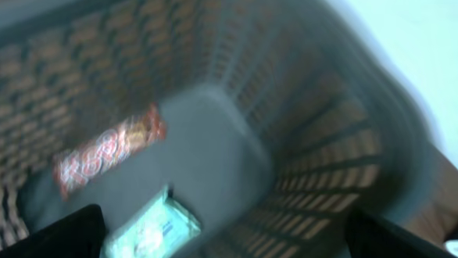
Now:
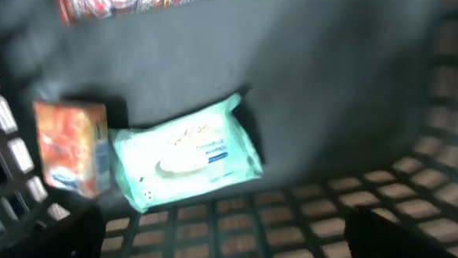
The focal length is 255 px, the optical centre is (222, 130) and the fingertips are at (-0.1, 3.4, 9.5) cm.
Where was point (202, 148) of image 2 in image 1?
[156, 229]
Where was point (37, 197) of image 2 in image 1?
out of view
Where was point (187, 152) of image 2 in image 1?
[148, 236]
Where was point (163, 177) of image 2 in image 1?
out of view
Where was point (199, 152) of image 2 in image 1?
[155, 232]
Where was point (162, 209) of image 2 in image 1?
out of view
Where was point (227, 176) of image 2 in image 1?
[178, 239]
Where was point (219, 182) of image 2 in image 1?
[174, 245]
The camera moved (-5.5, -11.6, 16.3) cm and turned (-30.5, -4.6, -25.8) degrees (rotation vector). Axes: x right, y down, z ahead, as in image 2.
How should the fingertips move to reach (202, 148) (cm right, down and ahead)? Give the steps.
Same point in image 1: (156, 229)
Lens distortion: small
With the camera's turn undone = (156, 229) rotated by (30.5, 4.6, 25.8) degrees = (174, 60)
Shift in y = 60 - 148 = -88 px
Pixels from centre = 60 - 130 = -70 px
Depth = (focal length × move down - pixels from centre × move ahead) / shift = (255 × (-11.6) - (-70) × 16.3) / (-88) = (-2958 - (-1141)) / (-88) = -1817 / (-88) = 20.6 cm
Right of the camera = (x - centre x) × depth / focal length = (202 - 222) × 20.6 / 255 = -1.6 cm
Down from the camera = (y - centre y) × depth / focal length = (148 - 130) × 20.6 / 255 = 1.5 cm
Offset = (right, down, depth) - fingertips = (-1.6, 1.5, 20.6) - (-0.1, 3.4, 9.5) = (-1.5, -1.9, 11.1) cm
If I closed now, would that point be between the fingertips? no
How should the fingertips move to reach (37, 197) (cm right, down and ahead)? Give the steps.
Same point in image 1: out of view, so can't triangulate
Depth ≈ 21.1 cm
Right of the camera ≈ -15.6 cm
Down from the camera ≈ 5.6 cm
Offset = (right, down, depth) - fingertips = (-15.6, 5.6, 21.1) - (-0.1, 3.4, 9.5) = (-15.5, 2.2, 11.6) cm
If I closed now, would that point be between the fingertips? no
